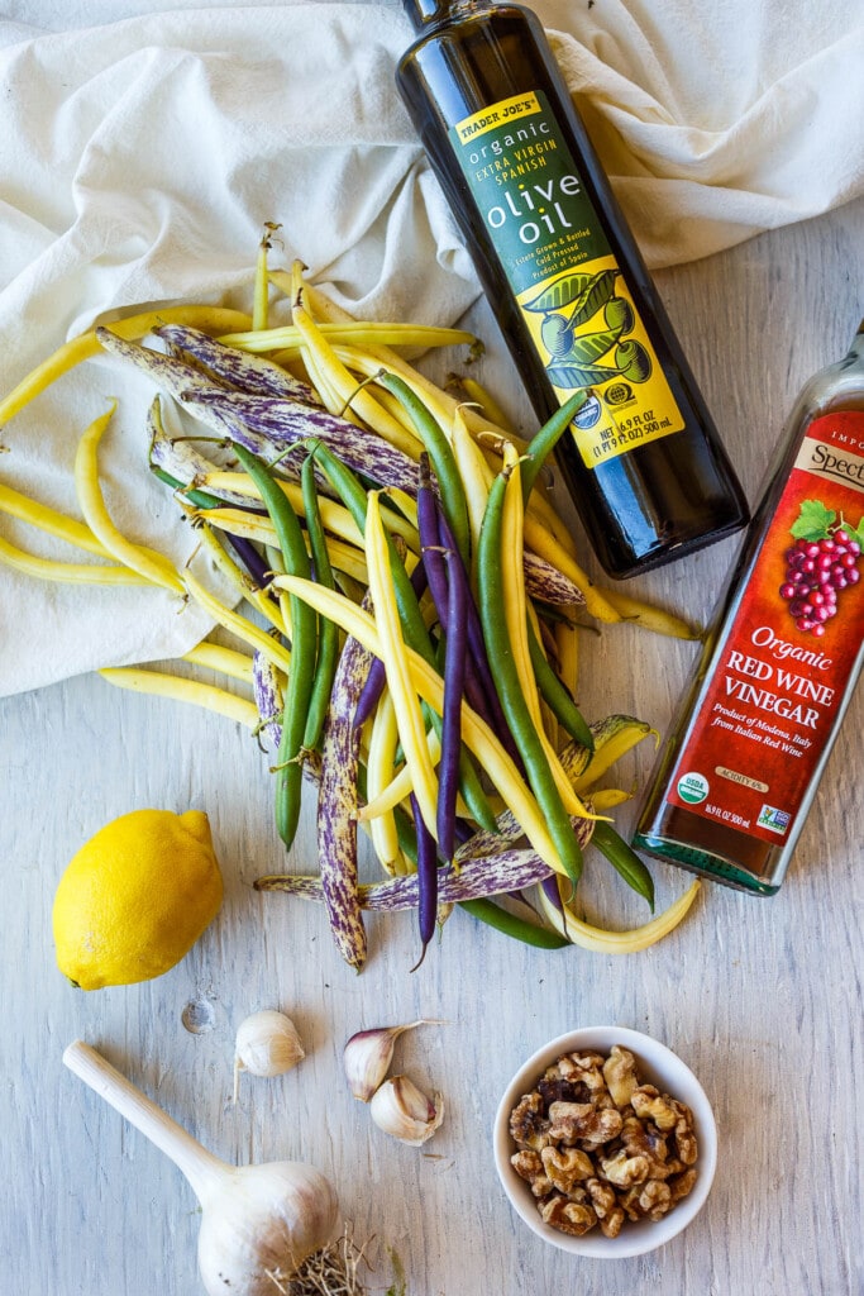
how wide the purple speckled bean seen at (x=343, y=806) is? (Unit: cm) Digits only.
1.5

Determine the length of the yellow wax bean seen at (x=399, y=665). (Unit: cm) Digits only.
13.0

how long is the green bean seen at (x=511, y=684)
(Unit: cm) Digits only.
15.6

Find the true width of the yellow wax bean seen at (x=399, y=665). (Unit: cm) Digits only.
0.8

